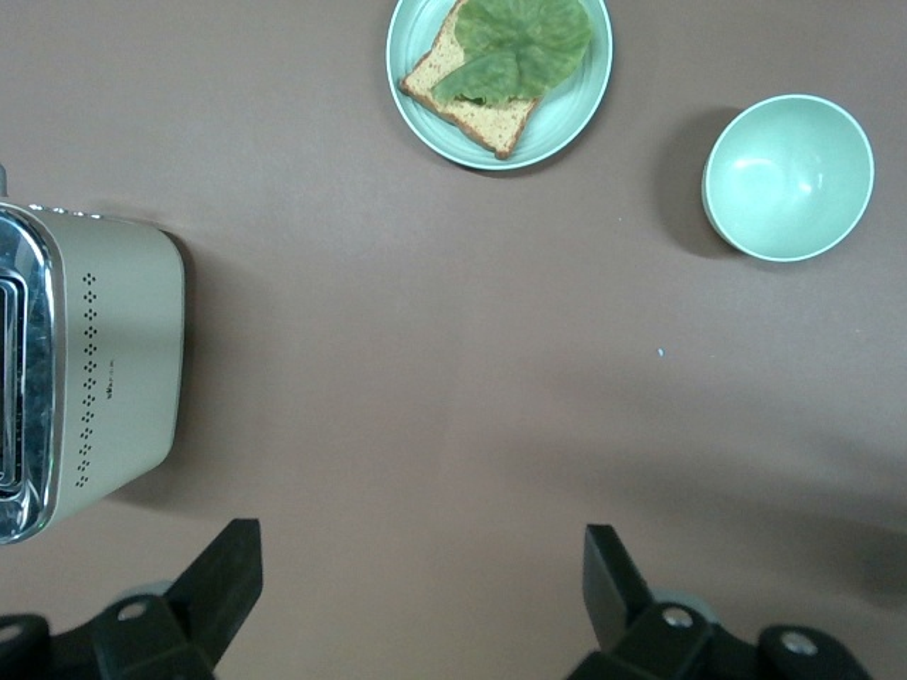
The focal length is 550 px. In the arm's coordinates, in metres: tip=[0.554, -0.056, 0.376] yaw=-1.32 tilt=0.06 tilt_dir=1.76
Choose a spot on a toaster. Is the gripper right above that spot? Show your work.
Toaster: at (84, 370)
Going straight down, the gripper lands at: (470, 376)
Offset right in the image ~ -0.284 m
Offset up in the image ~ 0.029 m
Image right, in the arm's axes = (cos(yaw), sin(yaw)) = (cos(-1.32), sin(-1.32)) = (0.248, -0.969)
Image up, in the arm's axes = (-sin(yaw), cos(yaw)) = (0.969, 0.248)
Move = offset right * image right + offset up * image up = -0.284 * (0.248, -0.969) + 0.029 * (0.969, 0.248) = (-0.042, 0.282) m
Goal = tip + move = (0.554, -0.056) + (-0.042, 0.282) = (0.512, 0.226) m
Distance to move = sqrt((-0.042)**2 + 0.282**2) = 0.285 m
Lined up (within 0.02 m)? 0.285 >= 0.02, so no
